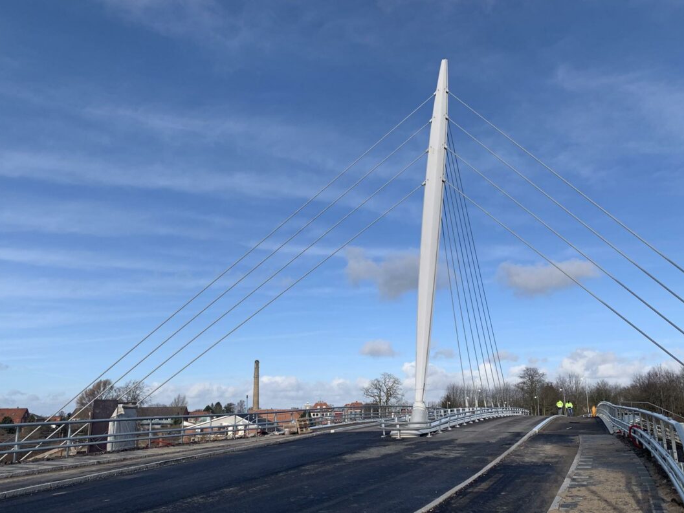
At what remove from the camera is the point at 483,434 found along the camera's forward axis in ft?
86.1

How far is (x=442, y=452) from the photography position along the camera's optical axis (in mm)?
18573

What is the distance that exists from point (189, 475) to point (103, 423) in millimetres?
8594

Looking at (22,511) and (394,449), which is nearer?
(22,511)

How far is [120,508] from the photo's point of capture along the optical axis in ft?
32.6

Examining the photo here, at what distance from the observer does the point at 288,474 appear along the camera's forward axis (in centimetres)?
1400

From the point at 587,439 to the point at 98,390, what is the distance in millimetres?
69809

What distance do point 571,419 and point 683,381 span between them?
38.4 m

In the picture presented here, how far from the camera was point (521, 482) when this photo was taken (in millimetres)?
12548

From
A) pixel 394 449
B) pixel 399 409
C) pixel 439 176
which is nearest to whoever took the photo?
pixel 394 449

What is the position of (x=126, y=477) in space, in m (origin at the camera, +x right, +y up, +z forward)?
(-5.12, -5.25, 14.17)

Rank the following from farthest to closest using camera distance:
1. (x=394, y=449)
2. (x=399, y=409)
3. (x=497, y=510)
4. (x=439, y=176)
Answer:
(x=399, y=409), (x=439, y=176), (x=394, y=449), (x=497, y=510)

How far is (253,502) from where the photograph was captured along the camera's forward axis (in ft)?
34.3

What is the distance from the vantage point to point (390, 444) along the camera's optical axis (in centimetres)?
2190

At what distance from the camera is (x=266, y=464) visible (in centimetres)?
1604

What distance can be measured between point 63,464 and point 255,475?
5893 millimetres

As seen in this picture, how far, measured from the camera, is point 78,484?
1299cm

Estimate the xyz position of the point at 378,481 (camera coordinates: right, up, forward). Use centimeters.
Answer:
(79, -484, 1280)

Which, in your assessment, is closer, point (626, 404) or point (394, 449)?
point (394, 449)

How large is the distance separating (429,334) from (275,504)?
637 inches

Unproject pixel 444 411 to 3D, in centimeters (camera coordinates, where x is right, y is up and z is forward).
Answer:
(636, -965, 3702)

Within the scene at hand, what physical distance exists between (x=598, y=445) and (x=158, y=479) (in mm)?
13653
